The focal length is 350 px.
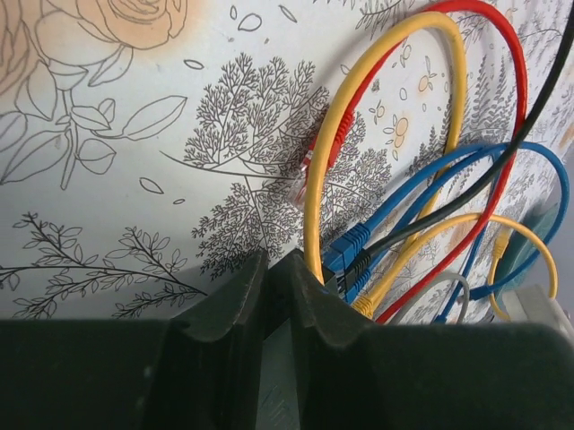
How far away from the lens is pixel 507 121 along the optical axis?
287mm

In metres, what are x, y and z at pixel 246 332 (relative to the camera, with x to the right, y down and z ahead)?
(-0.007, 0.024, 0.074)

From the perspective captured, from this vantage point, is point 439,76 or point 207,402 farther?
point 439,76

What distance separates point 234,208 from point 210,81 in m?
0.046

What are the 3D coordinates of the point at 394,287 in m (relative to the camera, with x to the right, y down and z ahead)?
(0.091, 0.055, 0.279)

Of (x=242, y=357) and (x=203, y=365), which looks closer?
(x=203, y=365)

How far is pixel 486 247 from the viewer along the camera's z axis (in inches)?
17.03

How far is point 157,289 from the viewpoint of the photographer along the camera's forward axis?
123mm

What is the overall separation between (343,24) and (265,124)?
0.048 meters

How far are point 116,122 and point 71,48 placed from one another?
0.019 meters

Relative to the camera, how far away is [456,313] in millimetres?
462

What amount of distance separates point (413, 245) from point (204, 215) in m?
0.182

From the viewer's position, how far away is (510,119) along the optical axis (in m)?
0.290

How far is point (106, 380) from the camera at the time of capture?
0.030m

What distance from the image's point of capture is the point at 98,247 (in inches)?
4.03

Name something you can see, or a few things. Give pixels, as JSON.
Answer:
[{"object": "loose red plug", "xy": [337, 148]}, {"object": "yellow cord", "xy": [314, 197]}]

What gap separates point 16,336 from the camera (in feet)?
0.106

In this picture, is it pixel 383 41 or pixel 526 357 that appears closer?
pixel 526 357
